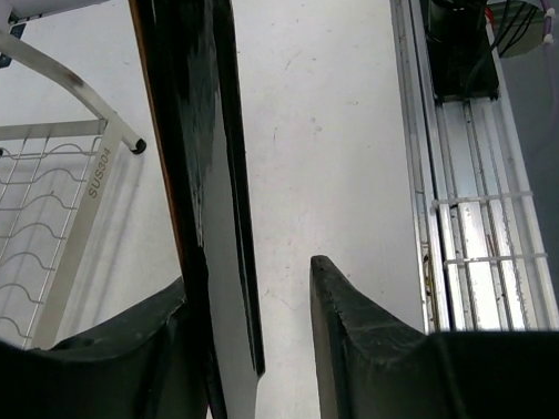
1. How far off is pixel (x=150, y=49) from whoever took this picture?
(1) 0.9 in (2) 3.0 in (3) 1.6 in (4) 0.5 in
2
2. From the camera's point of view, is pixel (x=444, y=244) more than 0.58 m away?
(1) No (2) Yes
1
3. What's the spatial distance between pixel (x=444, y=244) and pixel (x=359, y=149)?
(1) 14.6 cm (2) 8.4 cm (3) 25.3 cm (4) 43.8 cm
1
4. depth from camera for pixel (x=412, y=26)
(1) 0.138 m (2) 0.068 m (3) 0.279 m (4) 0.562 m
4
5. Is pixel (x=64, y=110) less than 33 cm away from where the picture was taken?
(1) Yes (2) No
2
